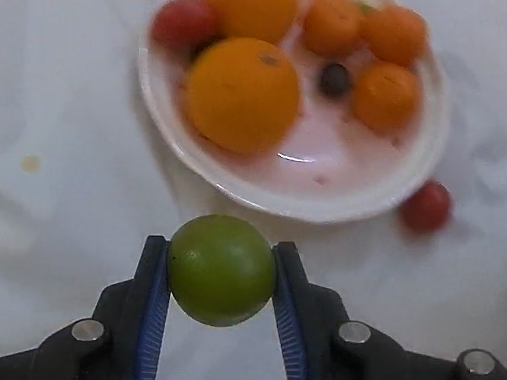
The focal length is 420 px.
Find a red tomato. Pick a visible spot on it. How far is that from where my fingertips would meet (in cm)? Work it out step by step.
Where the fingertips would meet: at (218, 255), depth ≈ 13.1 cm
Red tomato: at (182, 21), depth ≈ 23.3 cm
Ahead = object depth − fingertip depth = 23.3 − 13.1 = 10.2 cm
Right of the fingertips ≈ -2.1 cm
Down from the fingertips ≈ -10.6 cm
Total distance = √(ahead² + right² + down²) = √(10.2² + (-2.1)² + (-10.6)²) = 14.9 cm
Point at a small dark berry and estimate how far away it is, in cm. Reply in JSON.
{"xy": [334, 78], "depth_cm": 25.8}
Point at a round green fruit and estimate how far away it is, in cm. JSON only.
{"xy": [221, 279], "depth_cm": 10.5}
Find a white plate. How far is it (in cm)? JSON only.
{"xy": [426, 162], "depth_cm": 22.8}
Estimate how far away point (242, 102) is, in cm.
20.7
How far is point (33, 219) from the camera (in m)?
0.19
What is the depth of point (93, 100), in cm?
23.1
